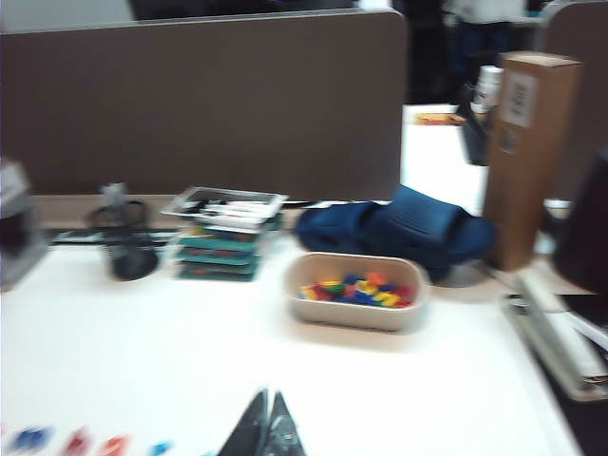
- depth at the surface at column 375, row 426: 17.4 in
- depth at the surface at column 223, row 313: 23.7 in
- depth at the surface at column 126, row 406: 18.9 in
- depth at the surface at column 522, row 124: 21.4 in
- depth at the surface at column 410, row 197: 24.8 in
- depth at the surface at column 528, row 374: 19.1 in
